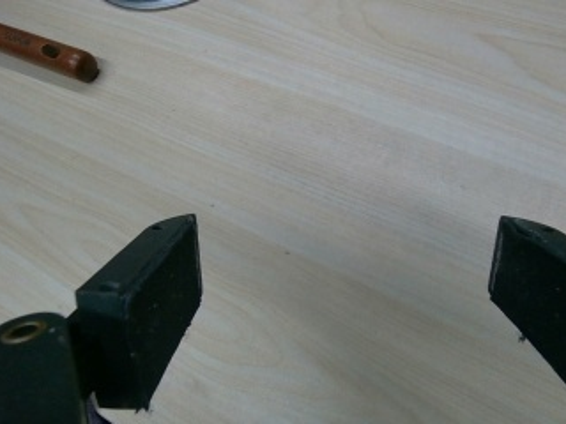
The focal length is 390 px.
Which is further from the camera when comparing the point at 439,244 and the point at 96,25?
the point at 96,25

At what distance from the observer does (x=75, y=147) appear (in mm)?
238

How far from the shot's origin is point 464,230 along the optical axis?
17.6 cm

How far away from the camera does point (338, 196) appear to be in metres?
0.194

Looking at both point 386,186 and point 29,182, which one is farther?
point 29,182

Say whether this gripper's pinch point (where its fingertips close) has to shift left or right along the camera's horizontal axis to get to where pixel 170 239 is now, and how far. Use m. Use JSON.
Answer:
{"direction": "left", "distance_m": 0.041}

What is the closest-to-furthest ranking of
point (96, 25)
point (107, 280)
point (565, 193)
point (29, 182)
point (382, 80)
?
1. point (107, 280)
2. point (565, 193)
3. point (382, 80)
4. point (29, 182)
5. point (96, 25)

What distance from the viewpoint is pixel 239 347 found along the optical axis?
0.600 ft

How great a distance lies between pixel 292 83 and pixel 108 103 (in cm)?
11.5

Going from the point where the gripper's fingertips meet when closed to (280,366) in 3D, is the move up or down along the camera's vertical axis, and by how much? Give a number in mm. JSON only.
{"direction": "down", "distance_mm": 64}

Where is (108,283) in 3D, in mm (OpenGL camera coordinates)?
(-30, -13, -70)

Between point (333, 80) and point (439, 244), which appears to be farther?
point (333, 80)

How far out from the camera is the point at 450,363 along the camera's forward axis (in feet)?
0.528

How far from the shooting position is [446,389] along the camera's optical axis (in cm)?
15.8

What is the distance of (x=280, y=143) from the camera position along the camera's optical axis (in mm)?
209

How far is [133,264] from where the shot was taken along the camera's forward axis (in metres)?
0.076

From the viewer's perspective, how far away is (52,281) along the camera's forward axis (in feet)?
0.706

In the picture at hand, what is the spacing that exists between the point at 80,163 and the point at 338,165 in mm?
152

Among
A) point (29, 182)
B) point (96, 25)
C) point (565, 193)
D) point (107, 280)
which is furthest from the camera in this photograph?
point (96, 25)

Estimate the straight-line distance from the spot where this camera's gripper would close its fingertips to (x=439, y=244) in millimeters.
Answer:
87

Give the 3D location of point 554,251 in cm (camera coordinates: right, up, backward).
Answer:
(5.6, -0.8, -7.4)

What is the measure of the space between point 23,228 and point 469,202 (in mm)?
243

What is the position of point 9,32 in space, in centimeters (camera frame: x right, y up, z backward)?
(-17.3, 11.4, -25.6)

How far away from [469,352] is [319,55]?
6.83 inches

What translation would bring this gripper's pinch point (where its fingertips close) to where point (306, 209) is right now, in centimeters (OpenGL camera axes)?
(-0.5, 0.8, -8.4)

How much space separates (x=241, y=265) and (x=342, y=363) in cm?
6.7

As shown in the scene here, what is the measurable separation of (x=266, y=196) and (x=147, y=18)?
6.07 inches
